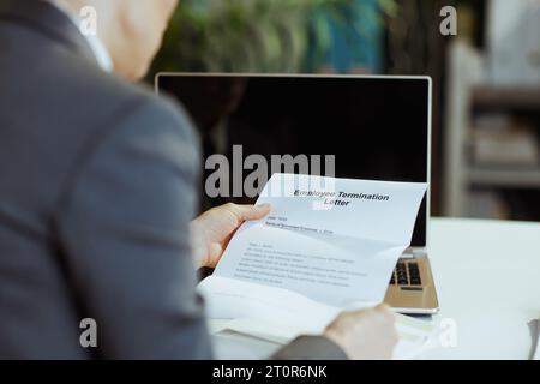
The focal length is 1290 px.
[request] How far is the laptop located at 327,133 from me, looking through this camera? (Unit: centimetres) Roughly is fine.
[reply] 146 centimetres
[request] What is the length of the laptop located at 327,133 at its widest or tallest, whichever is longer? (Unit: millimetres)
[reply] 330 millimetres
